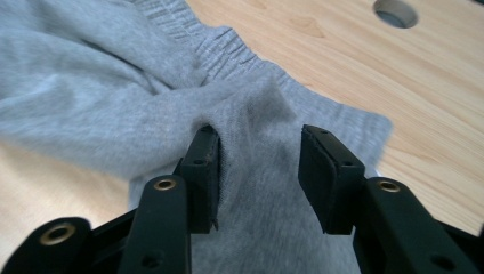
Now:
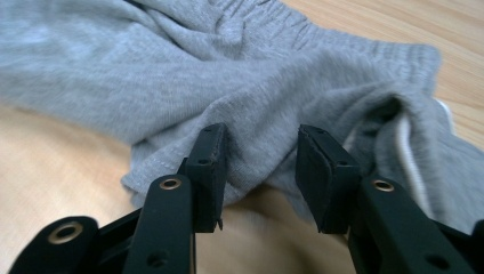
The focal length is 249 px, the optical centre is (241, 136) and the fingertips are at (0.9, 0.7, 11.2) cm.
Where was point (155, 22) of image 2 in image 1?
[149, 83]
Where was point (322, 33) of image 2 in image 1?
[295, 92]
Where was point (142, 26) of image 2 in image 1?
[138, 86]
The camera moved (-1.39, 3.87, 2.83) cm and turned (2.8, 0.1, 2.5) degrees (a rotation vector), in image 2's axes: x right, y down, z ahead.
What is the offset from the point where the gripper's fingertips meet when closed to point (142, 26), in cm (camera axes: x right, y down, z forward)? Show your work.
Same point in image 1: (138, 86)
Lens distortion: small
Without the rotation = (138, 86) rotated by (-2.8, -0.1, -2.5) degrees = (137, 103)
Disparity in y = 103 - 26 = 77 px
Pixels from centre = 103 - 136 = -33 px
Depth = (focal length × move down - pixels from centre × move ahead) / disparity = (249 × 3.87 - (-33) × 2.83) / 77 = (963.63 - (-93.39)) / 77 = 1057.02 / 77 = 13.7 cm
Right of the camera = (x - centre x) × depth / focal length = (142 - 241) × 13.7 / 249 = -5.4 cm
Down from the camera = (y - centre y) × depth / focal length = (26 - 136) × 13.7 / 249 = -6.1 cm
Offset = (right, down, depth) - fingertips = (-5.4, -6.1, 13.7) - (0.9, 0.7, 11.2) = (-6.3, -6.8, 2.5) cm
Would closing now pinch that exact spot? no
